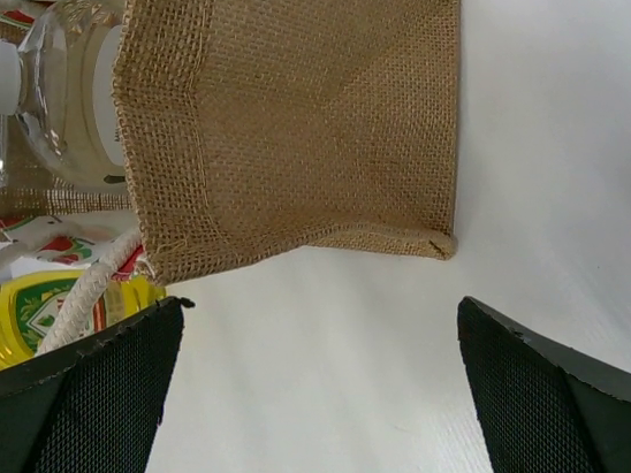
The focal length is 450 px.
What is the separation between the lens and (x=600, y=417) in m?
0.07

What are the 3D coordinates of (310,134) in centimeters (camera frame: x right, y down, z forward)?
(-0.2, -3.8, 16.8)

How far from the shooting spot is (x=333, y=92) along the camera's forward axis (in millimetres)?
177

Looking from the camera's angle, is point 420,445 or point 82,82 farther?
point 420,445

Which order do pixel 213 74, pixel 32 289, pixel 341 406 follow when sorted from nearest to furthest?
1. pixel 213 74
2. pixel 341 406
3. pixel 32 289

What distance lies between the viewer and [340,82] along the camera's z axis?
7.02 inches

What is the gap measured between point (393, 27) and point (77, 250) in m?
0.18

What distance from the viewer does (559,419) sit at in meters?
0.08

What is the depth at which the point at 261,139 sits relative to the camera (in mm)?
152

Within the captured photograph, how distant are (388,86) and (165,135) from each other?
0.10m

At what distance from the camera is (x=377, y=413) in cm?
25.8

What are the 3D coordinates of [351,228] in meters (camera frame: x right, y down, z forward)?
(0.013, -0.003, 0.158)

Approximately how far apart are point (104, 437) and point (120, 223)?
0.589 feet

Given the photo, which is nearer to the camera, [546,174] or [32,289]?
[546,174]

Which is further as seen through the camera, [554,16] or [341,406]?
[341,406]

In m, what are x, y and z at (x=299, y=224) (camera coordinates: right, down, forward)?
(-0.005, -0.004, 0.149)

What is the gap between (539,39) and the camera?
0.19 meters

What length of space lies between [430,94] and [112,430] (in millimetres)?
179

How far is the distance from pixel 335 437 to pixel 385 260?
12.0cm

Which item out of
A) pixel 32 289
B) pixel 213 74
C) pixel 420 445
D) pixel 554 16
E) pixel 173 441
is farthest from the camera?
pixel 173 441

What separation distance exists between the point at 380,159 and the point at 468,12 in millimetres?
93

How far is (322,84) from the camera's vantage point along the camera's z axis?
0.17m

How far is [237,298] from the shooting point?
14.14 inches
